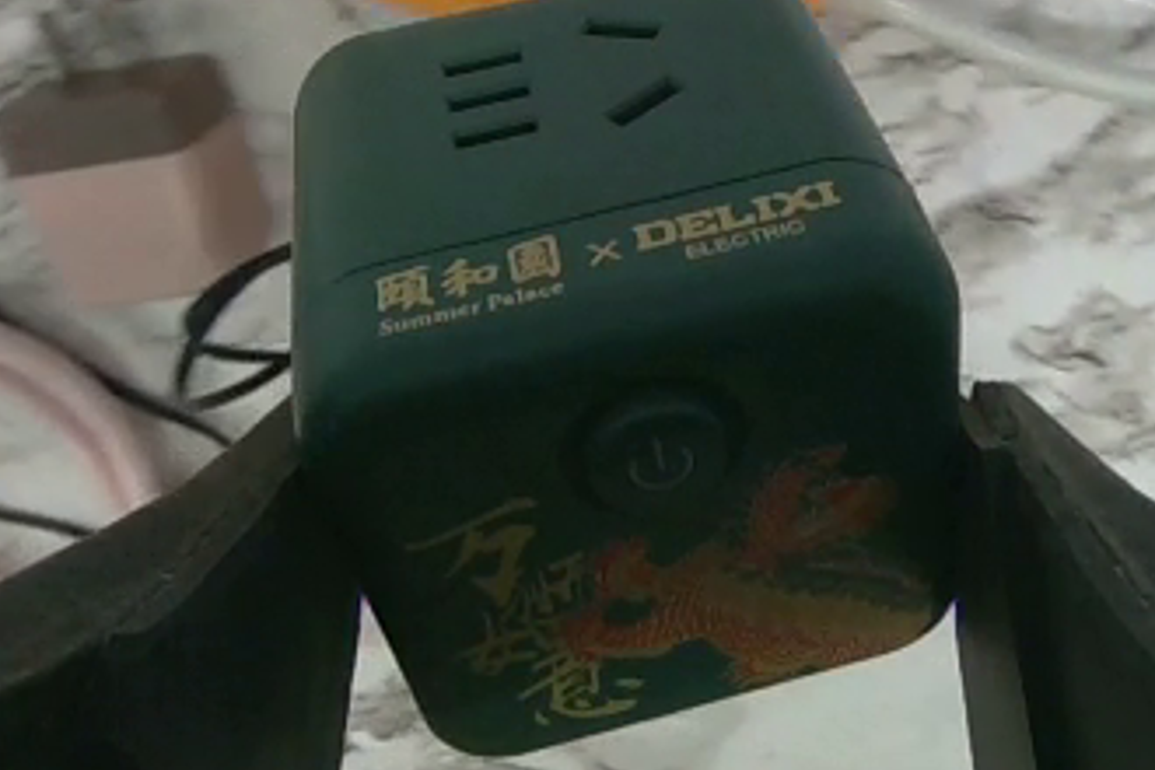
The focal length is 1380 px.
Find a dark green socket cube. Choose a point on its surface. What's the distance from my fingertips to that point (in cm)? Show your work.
Where the fingertips would meet: pixel (691, 417), depth ≈ 14.9 cm
Dark green socket cube: pixel (631, 306), depth ≈ 11.0 cm
Forward = object depth - fingertip depth = 11.0 - 14.9 = -3.9 cm
Right of the fingertips ≈ -0.3 cm
Down from the fingertips ≈ -1.4 cm
Straight-line distance = √(forward² + right² + down²) = √((-3.9)² + (-0.3)² + (-1.4)²) = 4.2 cm
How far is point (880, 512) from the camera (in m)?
0.127
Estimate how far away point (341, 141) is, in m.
0.130
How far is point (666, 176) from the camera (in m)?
0.120
